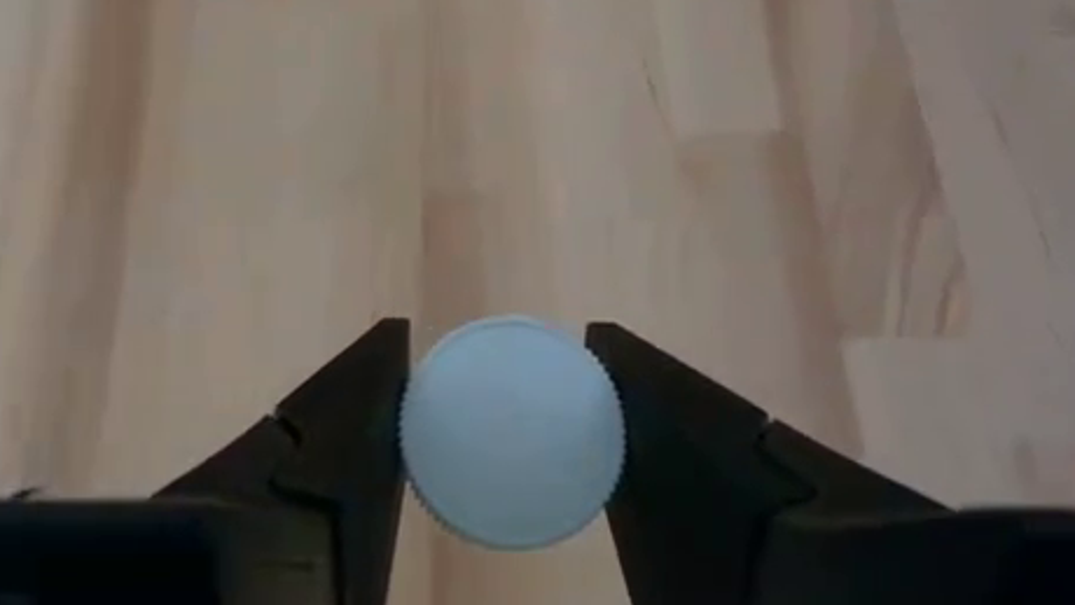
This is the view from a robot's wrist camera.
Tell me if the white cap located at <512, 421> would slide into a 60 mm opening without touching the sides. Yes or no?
Yes.
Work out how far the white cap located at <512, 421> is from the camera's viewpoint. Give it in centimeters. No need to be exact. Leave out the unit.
8
